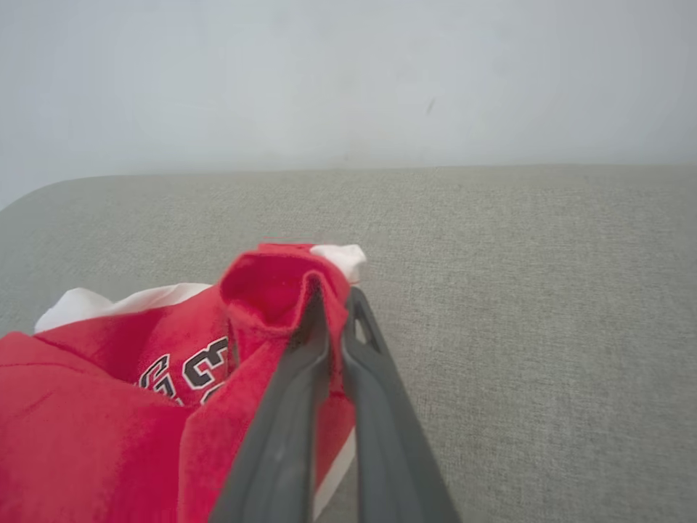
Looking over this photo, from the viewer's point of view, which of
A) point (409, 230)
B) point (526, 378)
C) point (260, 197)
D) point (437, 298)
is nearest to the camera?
point (526, 378)

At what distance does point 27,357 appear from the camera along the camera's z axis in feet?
0.535

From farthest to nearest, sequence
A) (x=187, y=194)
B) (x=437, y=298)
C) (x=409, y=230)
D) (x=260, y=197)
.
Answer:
(x=187, y=194) > (x=260, y=197) > (x=409, y=230) > (x=437, y=298)

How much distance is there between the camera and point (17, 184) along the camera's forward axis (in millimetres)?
788

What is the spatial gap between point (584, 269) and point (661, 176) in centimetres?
13.1

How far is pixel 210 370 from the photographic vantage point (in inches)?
6.64

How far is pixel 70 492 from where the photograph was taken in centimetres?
12.3

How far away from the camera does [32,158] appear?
71.3cm

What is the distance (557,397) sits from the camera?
0.159 meters

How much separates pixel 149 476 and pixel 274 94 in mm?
467

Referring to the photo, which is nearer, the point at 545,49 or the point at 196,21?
the point at 545,49

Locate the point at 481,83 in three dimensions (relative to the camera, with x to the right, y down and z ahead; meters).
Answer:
(0.147, -0.197, 0.410)

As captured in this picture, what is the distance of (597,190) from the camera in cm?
26.4

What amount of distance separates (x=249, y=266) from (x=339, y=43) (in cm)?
39.5

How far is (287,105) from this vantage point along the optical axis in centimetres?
49.1

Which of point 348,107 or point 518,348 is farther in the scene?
point 348,107

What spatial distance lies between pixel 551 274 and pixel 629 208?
0.294 ft

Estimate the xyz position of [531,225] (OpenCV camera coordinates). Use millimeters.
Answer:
(125, -25, 246)

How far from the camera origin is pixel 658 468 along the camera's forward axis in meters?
0.132

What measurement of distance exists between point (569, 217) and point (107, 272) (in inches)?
14.46

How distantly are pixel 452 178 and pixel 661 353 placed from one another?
0.667ft

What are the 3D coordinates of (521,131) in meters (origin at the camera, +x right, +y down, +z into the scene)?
(0.204, -0.153, 0.431)

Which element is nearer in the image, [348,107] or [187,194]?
[187,194]
